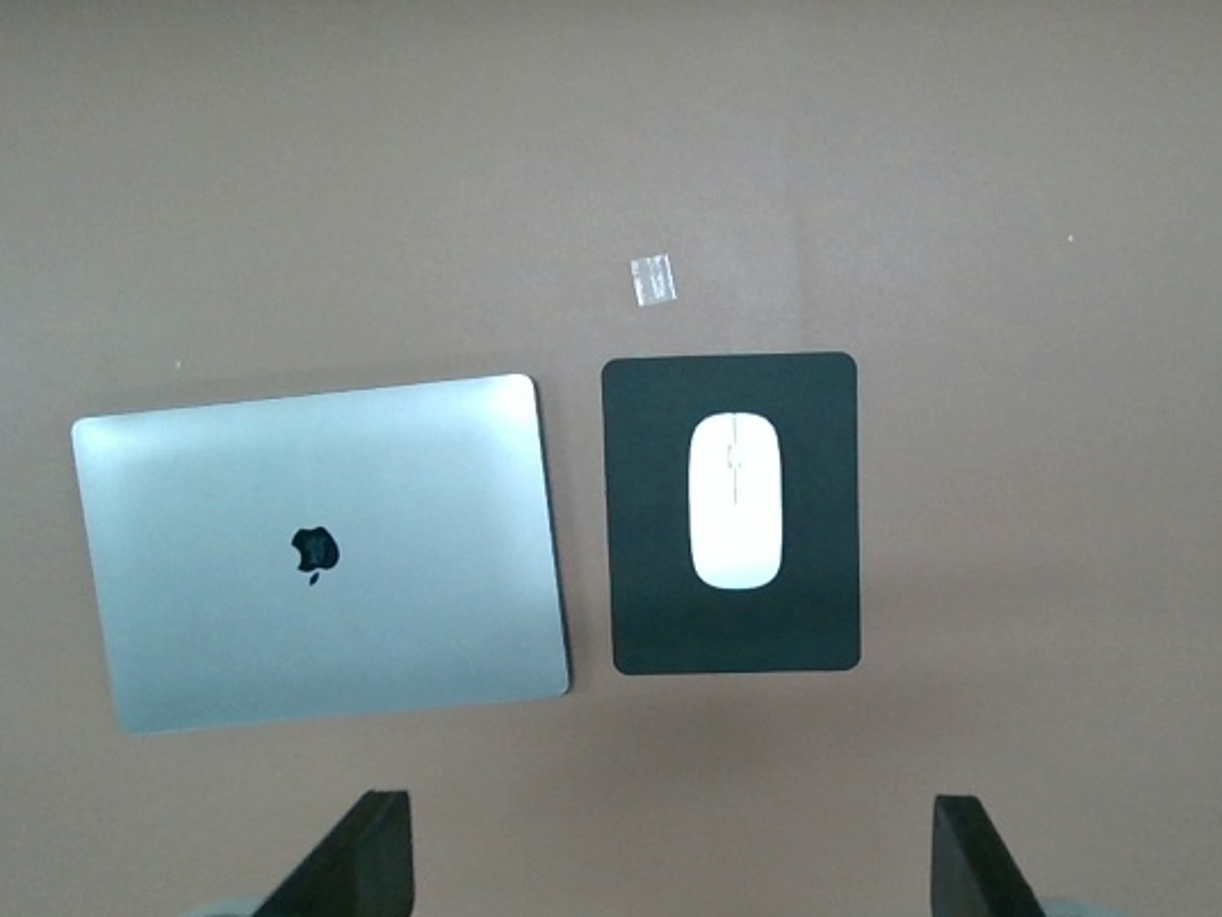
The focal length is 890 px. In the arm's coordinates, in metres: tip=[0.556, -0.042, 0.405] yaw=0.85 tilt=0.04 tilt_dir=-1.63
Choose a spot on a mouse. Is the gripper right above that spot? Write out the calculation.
Mouse: at (735, 471)
Spot straight below the gripper: (733, 509)
Error right in the picture ≈ 0.002 m
Error up in the picture ≈ 0.025 m
Picture right, in the arm's axes = (cos(yaw), sin(yaw)) = (cos(0.85), sin(0.85)) = (0.660, 0.751)
Picture up, in the arm's axes = (-sin(yaw), cos(yaw)) = (-0.751, 0.660)
Move = error right × picture right + error up × picture up = 0.002 × (0.660, 0.751) + 0.025 × (-0.751, 0.660) = (-0.017, 0.018) m
Target = tip + move = (0.556, -0.042) + (-0.017, 0.018) = (0.539, -0.024) m
Length of the move = √((-0.017)² + 0.018²) = 0.025 m
Lined up (within 0.02 m)? 0.025 ≥ 0.02, so no
